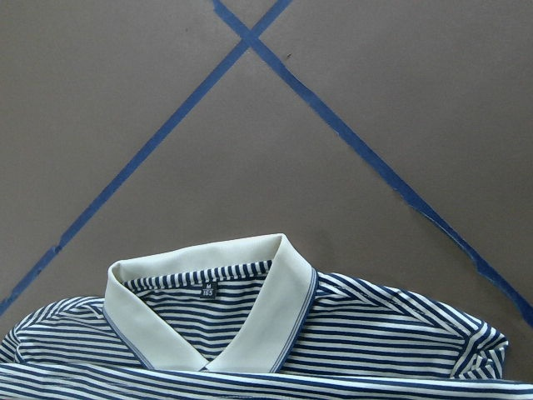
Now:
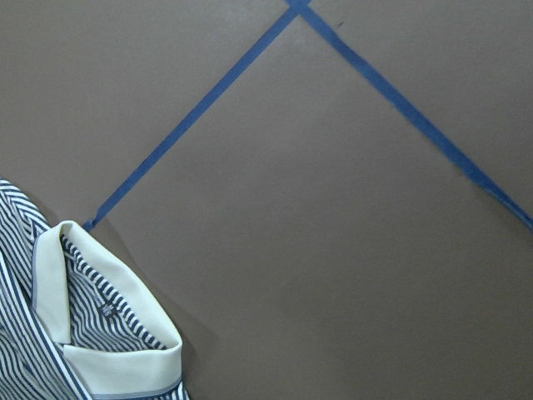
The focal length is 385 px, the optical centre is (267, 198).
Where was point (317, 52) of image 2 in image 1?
[268, 83]
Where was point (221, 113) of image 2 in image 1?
[179, 141]
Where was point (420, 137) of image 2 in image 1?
[363, 164]
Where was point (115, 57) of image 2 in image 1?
[77, 85]
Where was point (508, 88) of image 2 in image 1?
[441, 118]
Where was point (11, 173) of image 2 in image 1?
out of view
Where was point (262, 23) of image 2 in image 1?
[216, 55]
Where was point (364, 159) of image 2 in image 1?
[312, 185]
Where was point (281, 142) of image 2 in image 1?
[235, 168]
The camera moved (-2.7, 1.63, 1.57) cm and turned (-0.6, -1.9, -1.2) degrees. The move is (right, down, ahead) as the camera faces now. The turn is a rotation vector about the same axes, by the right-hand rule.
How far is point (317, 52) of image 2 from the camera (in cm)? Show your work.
In image 1: (268, 83)
Lens distortion: small
With the camera's turn undone = (268, 83) rotated by (0.6, 1.9, 1.2) degrees = (283, 79)
Parallax in x = 283 - 317 = -34 px
Pixels from centre = 283 - 267 = 16 px
Depth = (focal length * move right - pixels from centre * move ahead) / parallax = (385 * (-2.7) - 16 * 1.57) / (-34) = (-1039.5 - 25.12) / (-34) = -1064.62 / (-34) = 31.3 cm
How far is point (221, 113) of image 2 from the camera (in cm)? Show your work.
In image 1: (179, 141)
Lens distortion: small
With the camera's turn undone = (179, 141) rotated by (0.6, 1.9, 1.2) degrees = (193, 136)
Parallax in x = 193 - 221 = -28 px
Pixels from centre = 193 - 267 = -74 px
Depth = (focal length * move right - pixels from centre * move ahead) / parallax = (385 * (-2.7) - (-74) * 1.57) / (-28) = (-1039.5 - (-116.18)) / (-28) = -923.32 / (-28) = 33.0 cm
